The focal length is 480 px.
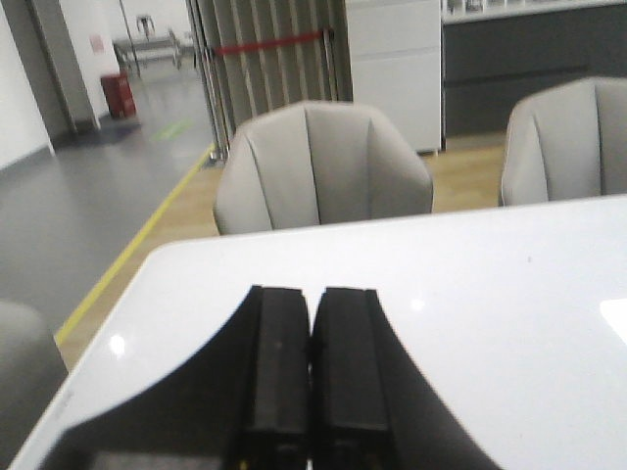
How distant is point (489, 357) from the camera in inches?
21.48

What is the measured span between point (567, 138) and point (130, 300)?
0.911 metres

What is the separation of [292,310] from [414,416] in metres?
0.038

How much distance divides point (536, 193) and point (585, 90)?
25.9 cm

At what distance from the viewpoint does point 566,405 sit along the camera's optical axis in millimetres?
475

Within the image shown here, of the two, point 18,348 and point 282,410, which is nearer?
point 282,410

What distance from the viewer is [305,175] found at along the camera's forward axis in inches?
46.15

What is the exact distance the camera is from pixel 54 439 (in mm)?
512

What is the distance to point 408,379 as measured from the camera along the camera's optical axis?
0.083 m

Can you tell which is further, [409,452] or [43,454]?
[43,454]

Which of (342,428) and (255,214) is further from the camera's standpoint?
(255,214)

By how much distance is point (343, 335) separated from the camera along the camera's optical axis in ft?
0.311

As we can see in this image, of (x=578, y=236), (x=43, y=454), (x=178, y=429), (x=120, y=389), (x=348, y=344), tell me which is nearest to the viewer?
(x=178, y=429)

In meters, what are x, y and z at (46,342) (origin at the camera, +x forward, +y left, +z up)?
(0.726, 0.401, -0.193)

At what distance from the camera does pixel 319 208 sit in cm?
119.7

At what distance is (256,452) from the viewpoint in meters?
0.072

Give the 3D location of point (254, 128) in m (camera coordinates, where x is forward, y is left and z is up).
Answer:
(1.156, 0.145, 0.204)

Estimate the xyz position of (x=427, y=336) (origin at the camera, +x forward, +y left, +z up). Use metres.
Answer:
(0.590, -0.139, -0.151)

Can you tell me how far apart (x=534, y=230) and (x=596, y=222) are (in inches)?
3.91

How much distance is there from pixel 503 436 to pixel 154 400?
0.470m

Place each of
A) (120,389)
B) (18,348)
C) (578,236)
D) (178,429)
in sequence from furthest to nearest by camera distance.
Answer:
1. (578,236)
2. (18,348)
3. (120,389)
4. (178,429)

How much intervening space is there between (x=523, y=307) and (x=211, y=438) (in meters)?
0.627

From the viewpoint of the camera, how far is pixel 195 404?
7.0cm
